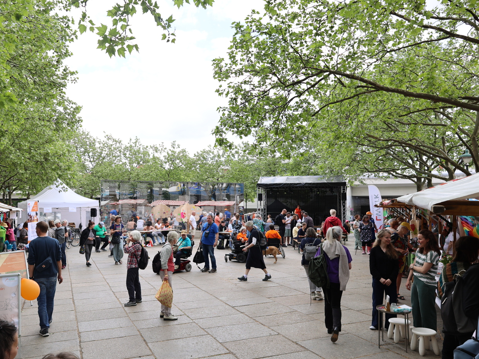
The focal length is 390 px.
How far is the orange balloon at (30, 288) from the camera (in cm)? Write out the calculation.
Endpoints: (30, 279), (30, 300)
Actual size ≈ 30.6 cm
Size in pixels = 300 − 279 = 21 px
Depth = focal length × actual size / size in pixels = 390 × 30.6 / 21 = 568.3 cm
